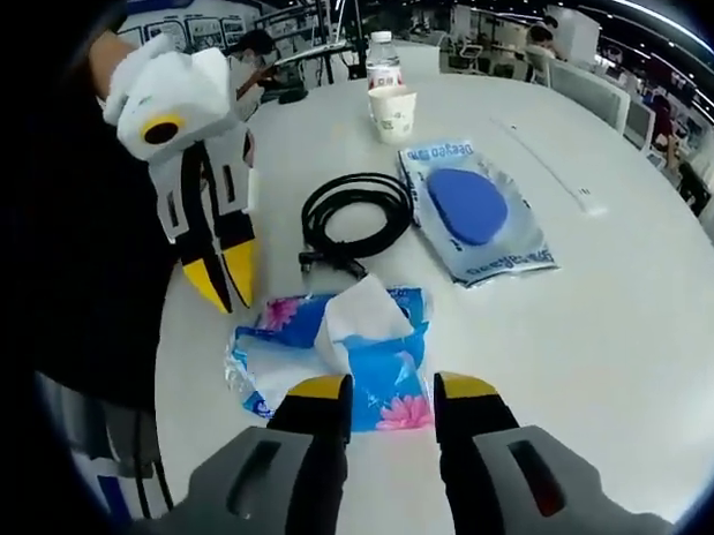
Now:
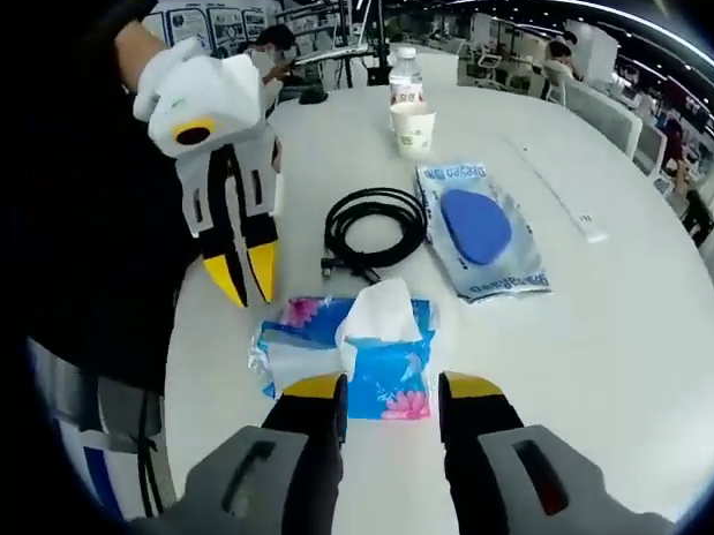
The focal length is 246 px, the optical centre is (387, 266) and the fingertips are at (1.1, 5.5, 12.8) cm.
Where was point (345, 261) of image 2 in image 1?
[325, 254]
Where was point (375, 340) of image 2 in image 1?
[362, 340]
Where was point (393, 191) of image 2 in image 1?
[375, 176]
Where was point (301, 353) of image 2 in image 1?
[284, 359]
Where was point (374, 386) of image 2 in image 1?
[365, 395]
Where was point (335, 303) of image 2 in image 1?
[314, 301]
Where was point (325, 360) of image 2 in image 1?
[312, 365]
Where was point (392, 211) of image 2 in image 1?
[375, 197]
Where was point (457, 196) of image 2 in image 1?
[445, 175]
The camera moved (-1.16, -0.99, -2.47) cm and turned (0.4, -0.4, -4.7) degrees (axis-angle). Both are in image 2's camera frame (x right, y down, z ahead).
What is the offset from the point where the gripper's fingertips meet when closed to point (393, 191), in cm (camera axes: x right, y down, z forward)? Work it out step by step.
Match in image 1: (375, 176)
Lens distortion: too large to triangulate
Depth ≈ 29.5 cm
Right of the camera ≈ 0.8 cm
Down from the camera ≈ -9.3 cm
Offset = (right, down, depth) - fingertips = (0.8, -9.3, 29.5) - (1.1, 5.5, 12.8) = (-0.3, -14.8, 16.7) cm
Between the fingers? no
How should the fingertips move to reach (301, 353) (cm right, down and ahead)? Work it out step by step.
Match in image 1: (284, 359)
Lens distortion: too large to triangulate
Depth ≈ 15.7 cm
Right of the camera ≈ -6.0 cm
Down from the camera ≈ 6.1 cm
Offset = (right, down, depth) - fingertips = (-6.0, 6.1, 15.7) - (1.1, 5.5, 12.8) = (-7.1, 0.6, 2.9) cm
Between the fingers? no
